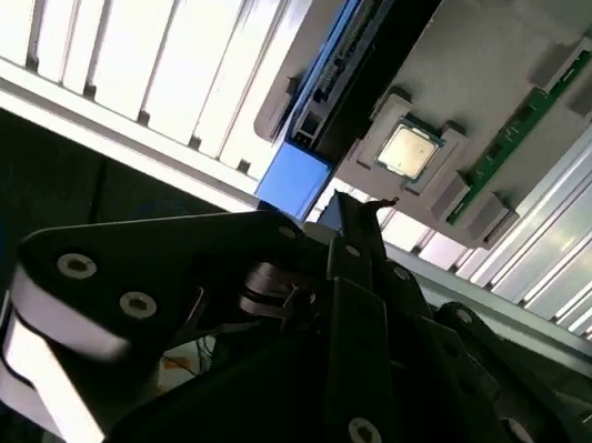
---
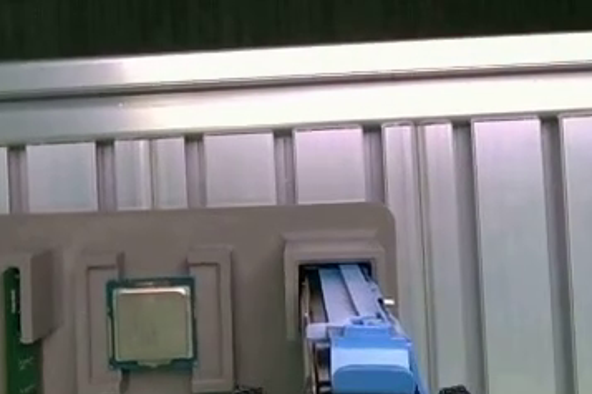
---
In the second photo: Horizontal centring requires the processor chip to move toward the right.
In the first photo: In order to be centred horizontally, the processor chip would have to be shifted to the left.
